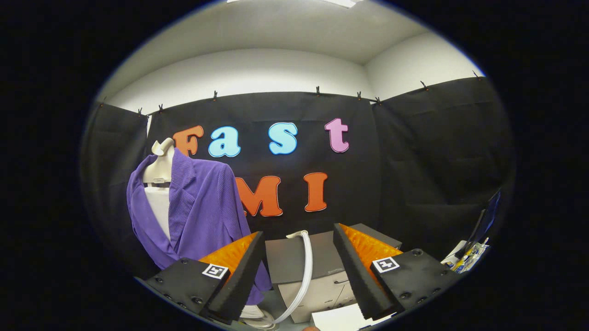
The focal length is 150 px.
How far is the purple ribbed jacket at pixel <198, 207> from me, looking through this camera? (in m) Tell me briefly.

Depth: 0.29 metres.

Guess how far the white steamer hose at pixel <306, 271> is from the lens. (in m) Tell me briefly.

Roughly 0.38 metres from the viewpoint.

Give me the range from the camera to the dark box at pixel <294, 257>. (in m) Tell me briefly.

Approximately 0.50 metres.

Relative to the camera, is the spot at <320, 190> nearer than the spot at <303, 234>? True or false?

false

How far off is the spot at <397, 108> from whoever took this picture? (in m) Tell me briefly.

0.98 metres from the camera.

